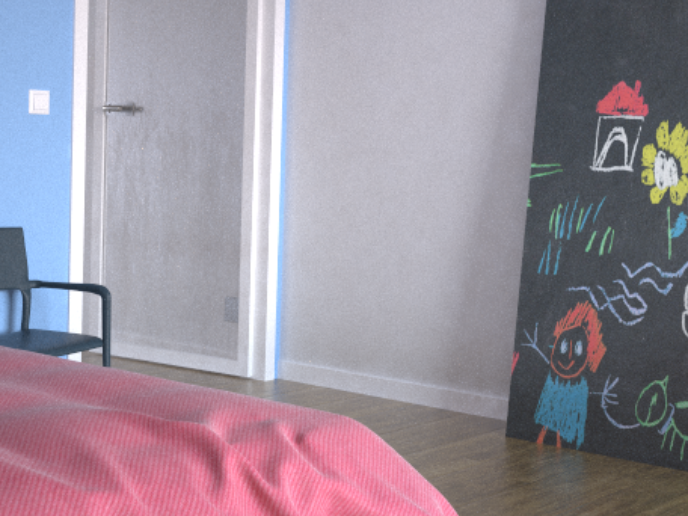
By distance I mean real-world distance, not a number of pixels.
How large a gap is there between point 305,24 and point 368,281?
1.07 m

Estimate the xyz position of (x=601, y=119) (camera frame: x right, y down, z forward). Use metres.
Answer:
(0.86, -0.46, 4.40)

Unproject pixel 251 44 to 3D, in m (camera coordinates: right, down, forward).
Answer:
(-0.37, -0.86, 5.44)

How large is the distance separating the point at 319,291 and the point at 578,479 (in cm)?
170

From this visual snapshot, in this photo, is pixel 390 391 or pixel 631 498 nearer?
pixel 631 498

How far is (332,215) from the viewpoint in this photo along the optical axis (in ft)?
17.6

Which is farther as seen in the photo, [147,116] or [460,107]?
[147,116]

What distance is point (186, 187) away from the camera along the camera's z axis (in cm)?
571

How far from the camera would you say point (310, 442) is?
2.61 meters

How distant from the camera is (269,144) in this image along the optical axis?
5441 millimetres

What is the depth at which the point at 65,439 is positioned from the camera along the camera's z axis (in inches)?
95.0

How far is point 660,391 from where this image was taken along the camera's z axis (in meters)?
4.21

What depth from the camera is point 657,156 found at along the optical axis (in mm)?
4255

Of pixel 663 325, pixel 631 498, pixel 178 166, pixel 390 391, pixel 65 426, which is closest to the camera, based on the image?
pixel 65 426

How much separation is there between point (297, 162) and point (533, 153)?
123cm

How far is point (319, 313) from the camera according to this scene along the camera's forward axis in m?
5.43

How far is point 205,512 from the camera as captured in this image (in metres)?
2.33

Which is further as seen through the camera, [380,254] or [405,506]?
[380,254]

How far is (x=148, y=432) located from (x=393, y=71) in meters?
2.86

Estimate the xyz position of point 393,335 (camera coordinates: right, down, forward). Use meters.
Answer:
(0.19, 0.30, 5.19)

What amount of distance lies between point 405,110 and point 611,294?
1.20 m

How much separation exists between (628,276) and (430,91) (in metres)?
1.16

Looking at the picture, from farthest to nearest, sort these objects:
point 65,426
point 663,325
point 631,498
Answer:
point 663,325
point 631,498
point 65,426
